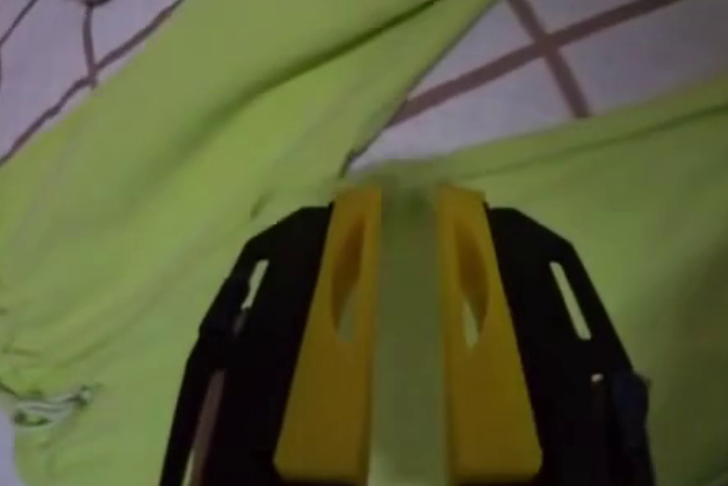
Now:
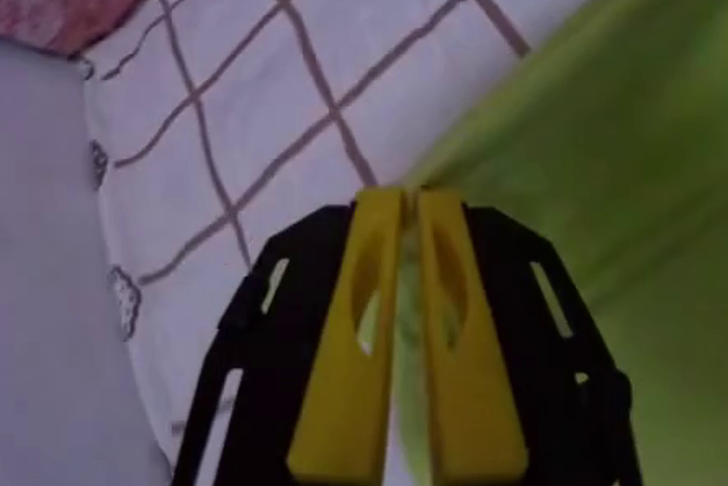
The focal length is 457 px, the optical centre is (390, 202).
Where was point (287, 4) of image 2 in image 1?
out of view
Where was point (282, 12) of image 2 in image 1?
out of view
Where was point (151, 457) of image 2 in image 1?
out of view
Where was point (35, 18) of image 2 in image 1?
out of view
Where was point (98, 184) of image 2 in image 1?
out of view
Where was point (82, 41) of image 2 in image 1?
out of view
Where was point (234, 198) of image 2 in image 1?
out of view
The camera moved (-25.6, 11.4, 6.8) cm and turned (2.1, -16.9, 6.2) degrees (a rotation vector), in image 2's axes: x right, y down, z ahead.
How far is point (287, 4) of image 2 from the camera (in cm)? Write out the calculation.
Same point in image 1: out of view, so can't triangulate
Depth by eye: about 51.8 cm
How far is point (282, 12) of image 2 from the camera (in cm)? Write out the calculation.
Same point in image 1: out of view, so can't triangulate
Depth by eye: about 52.1 cm
